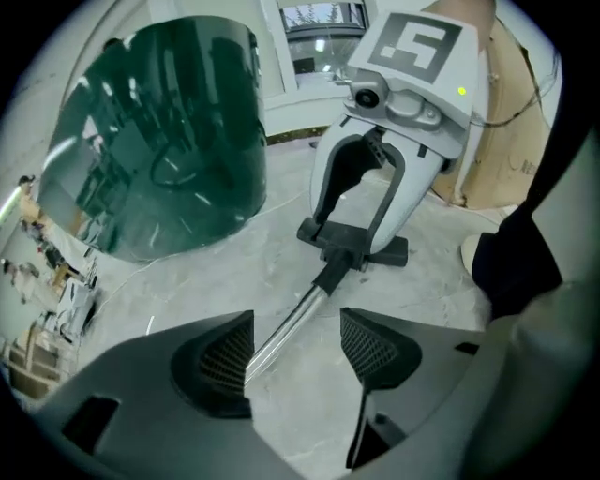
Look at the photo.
Q1. how much deeper in the frame is the spot at column 422, row 261 than the chrome tube at column 282, row 334
(Unit: cm) No need to be exact. Tell me briefly.
A1. Close to 6 cm.

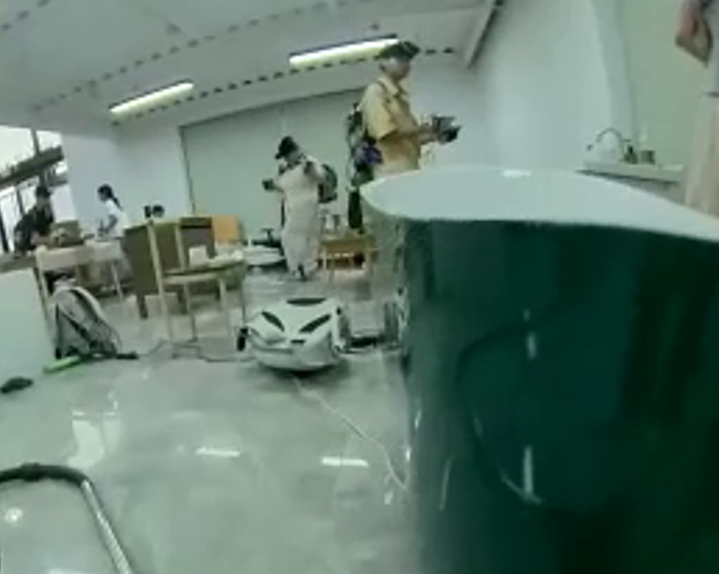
Q2. how much deeper in the frame is the spot at column 330, row 416 than the wand at column 118, row 564
(Unit: cm) No need to be exact. Tell me briefly.
A2. Close to 73 cm.

